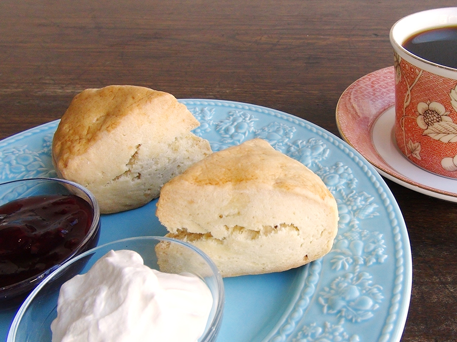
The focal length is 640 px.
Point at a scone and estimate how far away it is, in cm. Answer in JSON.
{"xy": [250, 211], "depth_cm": 29.7}
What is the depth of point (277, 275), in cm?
32.0
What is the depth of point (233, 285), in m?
0.32
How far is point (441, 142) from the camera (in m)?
0.36
